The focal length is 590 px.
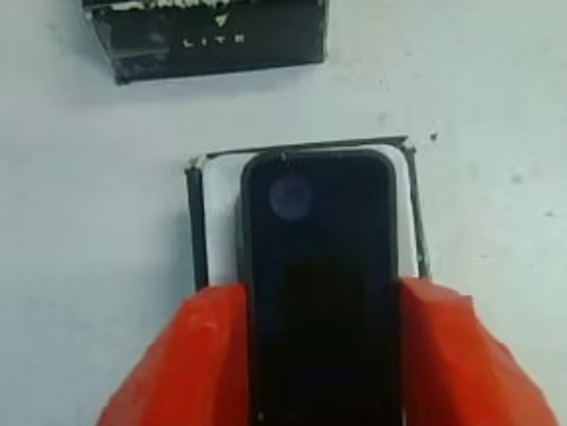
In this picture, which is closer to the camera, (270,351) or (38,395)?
(270,351)

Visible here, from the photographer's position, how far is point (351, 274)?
0.12 meters

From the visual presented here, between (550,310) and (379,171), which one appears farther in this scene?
(550,310)

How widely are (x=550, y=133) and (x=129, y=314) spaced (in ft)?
0.39

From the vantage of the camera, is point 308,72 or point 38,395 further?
point 308,72

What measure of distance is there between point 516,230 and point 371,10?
72 millimetres

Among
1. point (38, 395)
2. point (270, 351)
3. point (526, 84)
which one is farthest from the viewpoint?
point (526, 84)

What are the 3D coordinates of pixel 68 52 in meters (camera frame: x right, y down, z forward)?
(-0.057, -0.041, 0.175)

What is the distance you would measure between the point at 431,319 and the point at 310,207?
0.04 m

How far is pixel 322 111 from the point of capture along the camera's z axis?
0.545 ft

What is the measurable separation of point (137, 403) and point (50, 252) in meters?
0.09

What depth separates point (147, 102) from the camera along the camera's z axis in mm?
169

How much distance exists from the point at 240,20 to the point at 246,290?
0.07 m

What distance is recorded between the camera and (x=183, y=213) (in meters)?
0.16

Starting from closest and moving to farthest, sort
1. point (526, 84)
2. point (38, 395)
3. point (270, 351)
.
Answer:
point (270, 351)
point (38, 395)
point (526, 84)

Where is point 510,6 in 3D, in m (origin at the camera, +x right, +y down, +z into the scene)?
(0.063, -0.055, 0.176)

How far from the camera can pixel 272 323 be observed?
11.5 cm

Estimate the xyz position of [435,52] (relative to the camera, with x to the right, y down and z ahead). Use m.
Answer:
(0.041, -0.042, 0.172)

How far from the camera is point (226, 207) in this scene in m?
0.13

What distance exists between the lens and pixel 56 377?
14.3 centimetres

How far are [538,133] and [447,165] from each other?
26 millimetres

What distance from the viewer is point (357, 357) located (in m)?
0.11

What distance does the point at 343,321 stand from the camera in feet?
0.37
